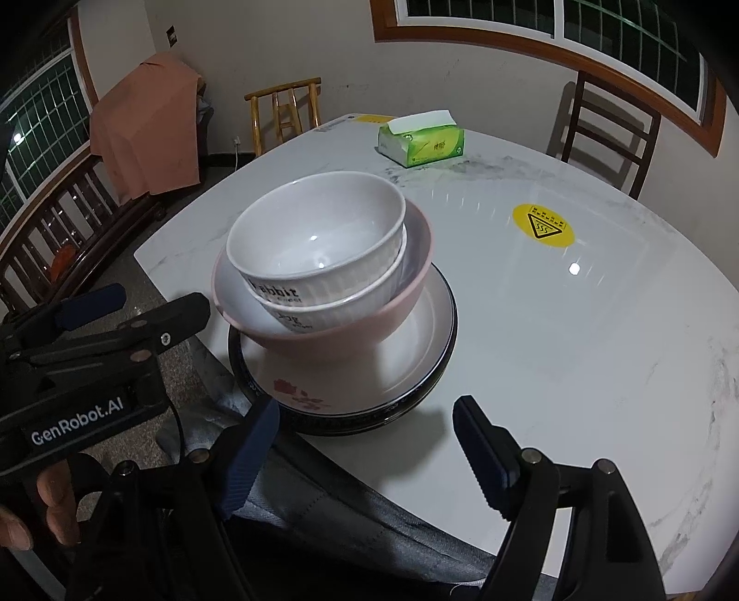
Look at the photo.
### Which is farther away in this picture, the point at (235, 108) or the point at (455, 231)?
The more distant is the point at (235, 108).

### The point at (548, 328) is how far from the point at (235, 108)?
They're about 227.4 cm apart.

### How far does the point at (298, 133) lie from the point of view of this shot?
The point at (298, 133) sits about 120.5 cm away.

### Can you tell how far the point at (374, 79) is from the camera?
The depth is 96.4 cm.

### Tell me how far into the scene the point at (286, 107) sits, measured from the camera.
The point at (286, 107) sits about 112.6 cm away.

